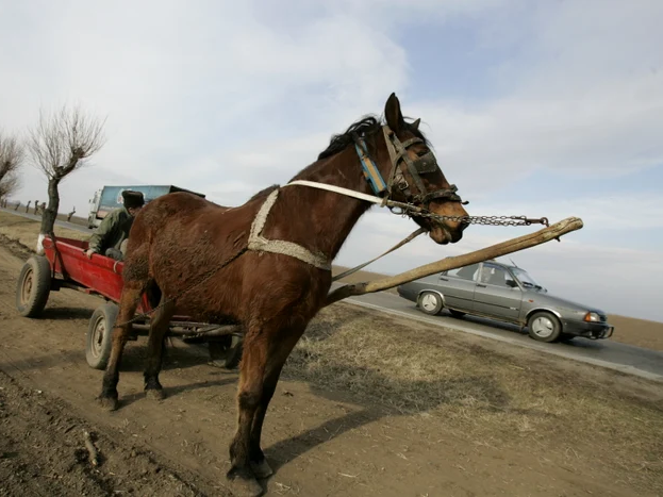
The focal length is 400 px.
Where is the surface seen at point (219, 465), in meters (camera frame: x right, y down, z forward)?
(-0.85, 1.65, 3.02)

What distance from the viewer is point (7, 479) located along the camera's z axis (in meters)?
2.41

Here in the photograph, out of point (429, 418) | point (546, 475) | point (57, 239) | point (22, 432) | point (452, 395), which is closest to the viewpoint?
point (22, 432)

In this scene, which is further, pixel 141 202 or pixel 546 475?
pixel 141 202

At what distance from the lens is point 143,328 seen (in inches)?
179

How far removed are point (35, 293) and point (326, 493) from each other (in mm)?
5519

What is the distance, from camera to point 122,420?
3.49 m

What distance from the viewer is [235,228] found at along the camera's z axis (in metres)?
3.08

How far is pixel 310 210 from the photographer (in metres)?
2.88

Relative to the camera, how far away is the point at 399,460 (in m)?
3.54

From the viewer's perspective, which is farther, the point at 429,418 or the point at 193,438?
the point at 429,418

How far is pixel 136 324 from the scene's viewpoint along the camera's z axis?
15.0 feet

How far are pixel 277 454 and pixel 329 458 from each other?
1.46ft

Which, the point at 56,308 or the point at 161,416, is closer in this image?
the point at 161,416

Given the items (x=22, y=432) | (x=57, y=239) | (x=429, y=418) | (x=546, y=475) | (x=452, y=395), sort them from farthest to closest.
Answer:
(x=57, y=239) > (x=452, y=395) > (x=429, y=418) > (x=546, y=475) > (x=22, y=432)

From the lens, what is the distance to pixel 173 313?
161 inches

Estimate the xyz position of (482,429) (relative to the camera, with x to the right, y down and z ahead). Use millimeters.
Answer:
(1683, 2020, 4547)

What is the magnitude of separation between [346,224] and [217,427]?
2.27 m

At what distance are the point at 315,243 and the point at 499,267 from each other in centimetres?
1062

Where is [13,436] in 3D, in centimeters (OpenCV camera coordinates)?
(-236, 140, 288)

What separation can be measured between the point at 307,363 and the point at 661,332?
57.1 ft

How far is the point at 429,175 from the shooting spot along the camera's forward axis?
107 inches

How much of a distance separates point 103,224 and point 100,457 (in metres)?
3.77
